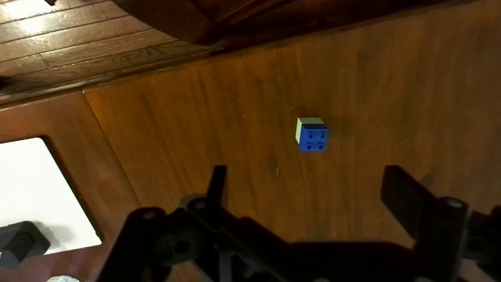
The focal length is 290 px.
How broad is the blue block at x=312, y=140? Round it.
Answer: Approximately 0.05 m
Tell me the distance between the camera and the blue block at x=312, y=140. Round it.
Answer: Approximately 0.38 m
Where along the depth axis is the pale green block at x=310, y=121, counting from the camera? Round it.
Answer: Approximately 0.40 m
